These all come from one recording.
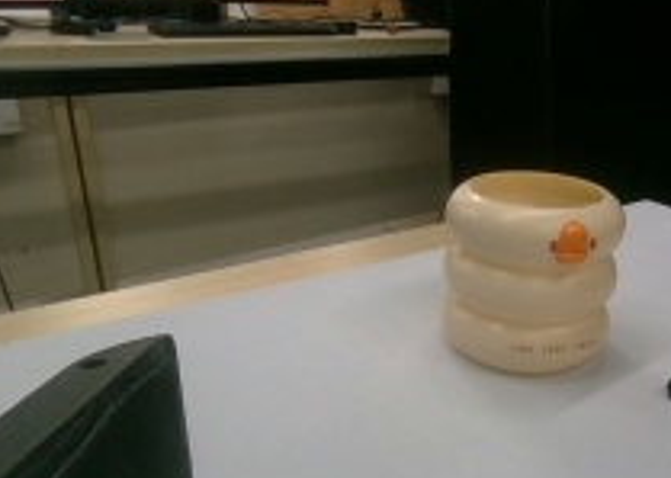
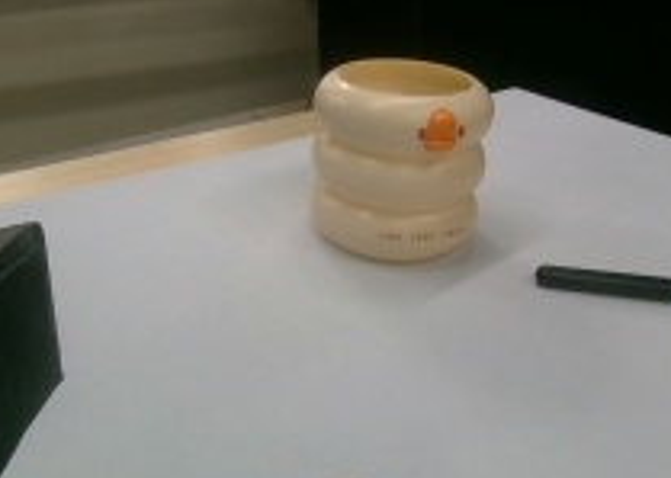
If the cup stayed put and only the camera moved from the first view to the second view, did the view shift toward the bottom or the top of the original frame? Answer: the bottom
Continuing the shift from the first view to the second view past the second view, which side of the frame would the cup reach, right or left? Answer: left
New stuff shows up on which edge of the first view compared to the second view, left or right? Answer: left
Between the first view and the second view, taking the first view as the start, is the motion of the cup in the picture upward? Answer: yes
